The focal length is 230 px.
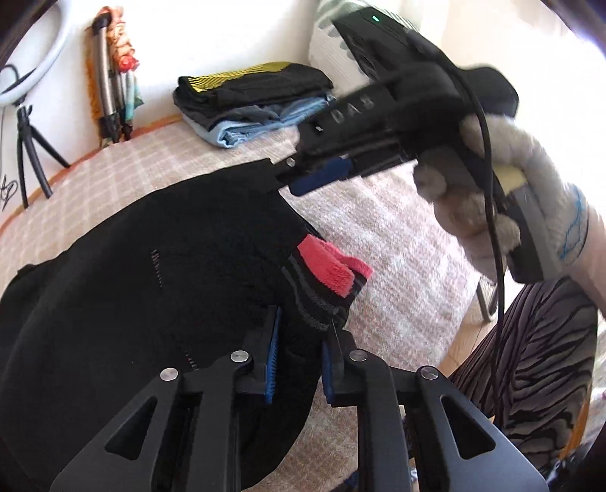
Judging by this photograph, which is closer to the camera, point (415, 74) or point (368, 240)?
point (415, 74)

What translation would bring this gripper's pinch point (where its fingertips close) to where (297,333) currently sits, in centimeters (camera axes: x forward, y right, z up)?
(-1.4, 0.0, -0.8)

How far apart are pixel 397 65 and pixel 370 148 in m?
0.06

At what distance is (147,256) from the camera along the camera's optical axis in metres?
0.14

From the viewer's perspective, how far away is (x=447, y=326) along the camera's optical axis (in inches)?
6.24

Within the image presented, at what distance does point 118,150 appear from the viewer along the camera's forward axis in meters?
0.30

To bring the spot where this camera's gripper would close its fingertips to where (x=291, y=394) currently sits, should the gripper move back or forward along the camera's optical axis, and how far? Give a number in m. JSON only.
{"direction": "back", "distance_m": 0.026}

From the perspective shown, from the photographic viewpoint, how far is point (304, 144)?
10.6 centimetres

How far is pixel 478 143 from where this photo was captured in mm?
83

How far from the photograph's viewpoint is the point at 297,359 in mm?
111

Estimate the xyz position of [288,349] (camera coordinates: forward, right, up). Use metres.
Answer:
(0.113, -0.006, -0.051)

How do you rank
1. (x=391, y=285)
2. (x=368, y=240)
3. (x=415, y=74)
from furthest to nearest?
(x=368, y=240) > (x=391, y=285) > (x=415, y=74)

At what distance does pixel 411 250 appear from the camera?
0.21 m

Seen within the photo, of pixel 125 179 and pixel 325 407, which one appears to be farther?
pixel 125 179

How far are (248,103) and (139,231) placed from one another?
26.0cm

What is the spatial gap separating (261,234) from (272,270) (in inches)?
1.19

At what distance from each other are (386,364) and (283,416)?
2.64 inches

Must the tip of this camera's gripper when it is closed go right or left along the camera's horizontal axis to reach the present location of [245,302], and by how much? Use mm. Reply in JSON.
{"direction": "left", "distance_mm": 32}

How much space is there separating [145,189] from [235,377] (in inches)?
10.55

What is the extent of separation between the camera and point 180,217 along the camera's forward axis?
0.16 meters

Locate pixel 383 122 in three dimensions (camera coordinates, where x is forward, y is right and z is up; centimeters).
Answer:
(8.8, 3.8, 5.8)

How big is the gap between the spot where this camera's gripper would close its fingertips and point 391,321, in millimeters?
79

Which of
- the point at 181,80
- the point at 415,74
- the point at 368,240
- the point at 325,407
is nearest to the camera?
the point at 415,74

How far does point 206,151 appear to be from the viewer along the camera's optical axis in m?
0.30

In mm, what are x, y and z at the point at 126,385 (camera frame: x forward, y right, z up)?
(91, -100, -78)

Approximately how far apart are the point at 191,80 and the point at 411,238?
465 mm

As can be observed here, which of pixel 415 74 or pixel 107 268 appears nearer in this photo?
pixel 415 74
